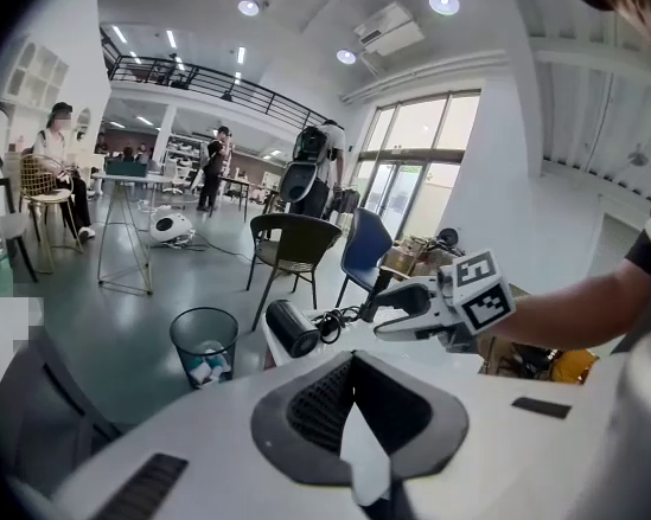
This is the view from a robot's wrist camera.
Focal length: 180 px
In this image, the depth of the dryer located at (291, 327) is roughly 0.32 metres.
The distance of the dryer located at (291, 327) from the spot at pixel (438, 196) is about 3.79 metres.
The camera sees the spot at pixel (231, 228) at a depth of 2.68 metres.
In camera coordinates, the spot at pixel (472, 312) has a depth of 0.16 metres.
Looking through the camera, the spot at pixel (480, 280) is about 0.16 metres away.
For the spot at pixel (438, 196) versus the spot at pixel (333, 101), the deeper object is the spot at pixel (333, 101).
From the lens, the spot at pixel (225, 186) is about 5.15 metres away.
